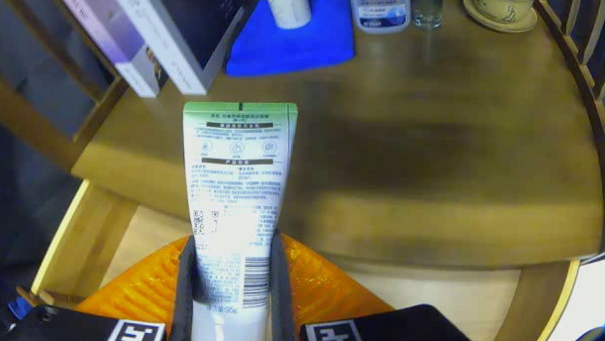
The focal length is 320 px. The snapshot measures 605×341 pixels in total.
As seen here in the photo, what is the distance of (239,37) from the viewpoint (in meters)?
0.323

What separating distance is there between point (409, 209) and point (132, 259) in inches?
12.90

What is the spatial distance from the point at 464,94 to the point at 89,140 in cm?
39.8

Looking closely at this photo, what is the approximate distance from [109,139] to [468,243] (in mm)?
359

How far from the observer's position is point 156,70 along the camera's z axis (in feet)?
1.059

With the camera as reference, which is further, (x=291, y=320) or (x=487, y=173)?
(x=487, y=173)

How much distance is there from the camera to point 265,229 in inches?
5.11

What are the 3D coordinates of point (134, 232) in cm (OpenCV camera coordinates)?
(-20.8, 10.0, 37.2)

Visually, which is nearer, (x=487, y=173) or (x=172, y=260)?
(x=172, y=260)

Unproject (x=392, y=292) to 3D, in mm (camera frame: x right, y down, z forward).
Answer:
(96, 146, 303)

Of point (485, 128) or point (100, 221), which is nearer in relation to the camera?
point (485, 128)

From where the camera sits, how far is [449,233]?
0.670ft

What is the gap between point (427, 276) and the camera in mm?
304

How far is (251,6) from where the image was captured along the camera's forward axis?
377 millimetres

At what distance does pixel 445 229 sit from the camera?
0.676ft

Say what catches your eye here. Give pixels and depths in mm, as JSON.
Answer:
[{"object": "countertop", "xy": [441, 137], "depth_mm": 241}, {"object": "open drawer", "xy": [94, 228], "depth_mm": 319}]

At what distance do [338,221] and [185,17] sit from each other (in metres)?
0.247

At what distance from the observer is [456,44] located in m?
0.286
